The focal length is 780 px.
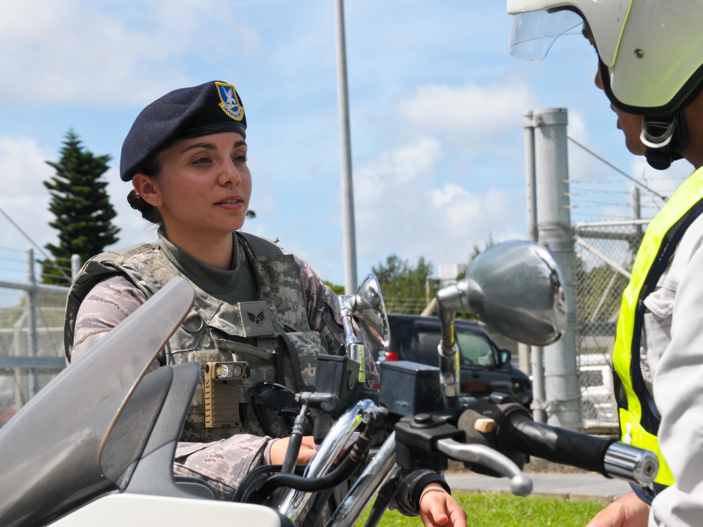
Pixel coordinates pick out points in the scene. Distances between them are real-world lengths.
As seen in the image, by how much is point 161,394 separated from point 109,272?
902 mm

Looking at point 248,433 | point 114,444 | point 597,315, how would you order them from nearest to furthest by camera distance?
1. point 114,444
2. point 248,433
3. point 597,315

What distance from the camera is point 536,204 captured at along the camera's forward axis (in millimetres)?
6684

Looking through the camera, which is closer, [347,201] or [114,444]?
[114,444]

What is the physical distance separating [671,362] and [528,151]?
5.61m

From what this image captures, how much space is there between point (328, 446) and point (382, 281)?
1567 inches

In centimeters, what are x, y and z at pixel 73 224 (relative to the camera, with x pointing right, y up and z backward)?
(-1502, 213, -4219)

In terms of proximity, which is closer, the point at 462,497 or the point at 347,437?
the point at 347,437

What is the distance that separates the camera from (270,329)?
219 cm

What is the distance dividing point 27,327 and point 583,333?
559cm

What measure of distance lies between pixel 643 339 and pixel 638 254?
0.18 meters

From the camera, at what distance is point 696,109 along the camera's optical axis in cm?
152

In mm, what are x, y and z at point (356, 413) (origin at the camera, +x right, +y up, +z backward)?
(7, -235, -1226)

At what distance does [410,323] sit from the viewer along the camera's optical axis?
9.82 m

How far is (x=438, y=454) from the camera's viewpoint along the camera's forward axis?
3.52 ft

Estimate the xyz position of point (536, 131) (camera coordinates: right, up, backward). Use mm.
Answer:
(1569, 1123, -6622)

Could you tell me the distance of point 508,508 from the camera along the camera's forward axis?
567 cm

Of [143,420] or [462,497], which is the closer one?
[143,420]

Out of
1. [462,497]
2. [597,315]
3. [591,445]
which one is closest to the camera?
[591,445]

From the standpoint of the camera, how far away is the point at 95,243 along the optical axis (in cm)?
4250

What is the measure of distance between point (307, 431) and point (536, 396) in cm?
563

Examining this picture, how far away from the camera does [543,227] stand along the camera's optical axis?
6680 mm

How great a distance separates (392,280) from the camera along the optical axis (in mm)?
39370
